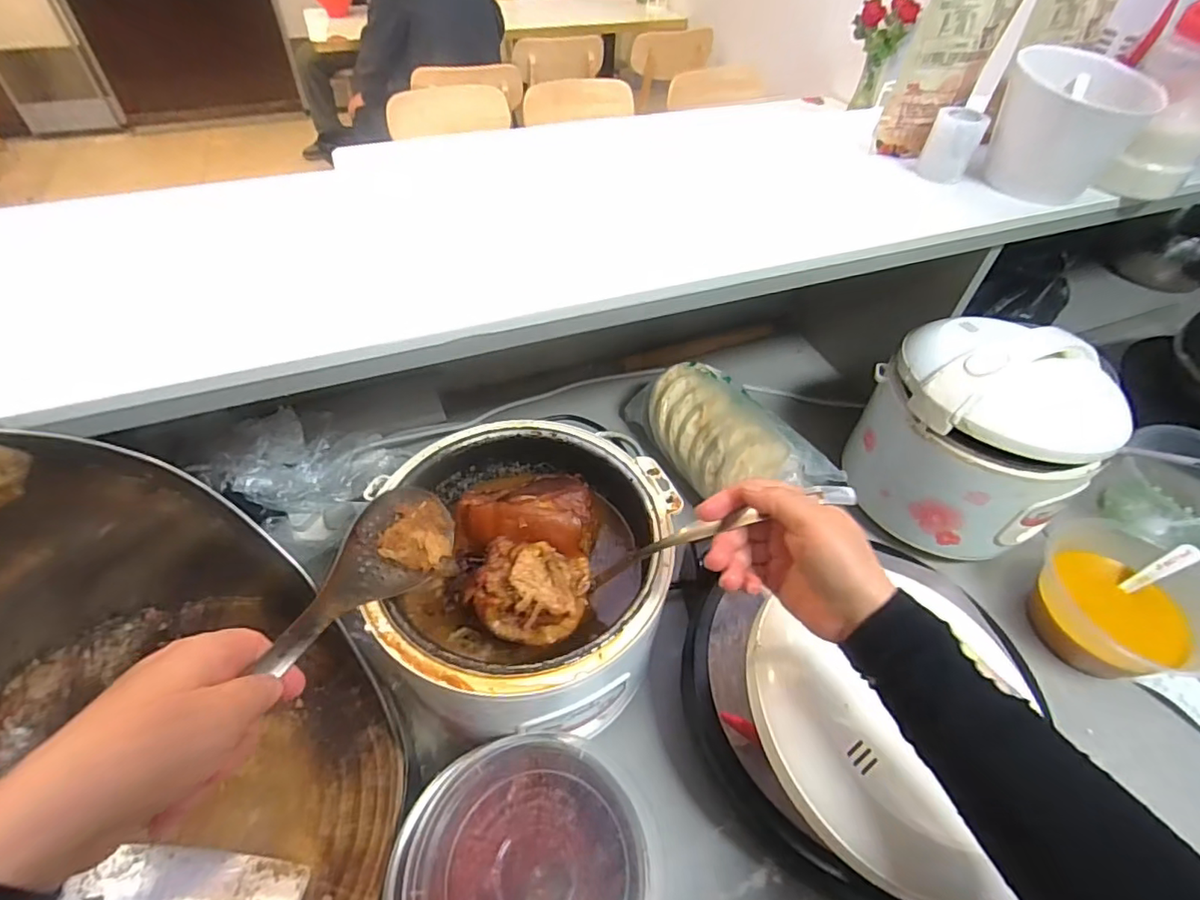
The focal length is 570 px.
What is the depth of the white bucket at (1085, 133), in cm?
62.1
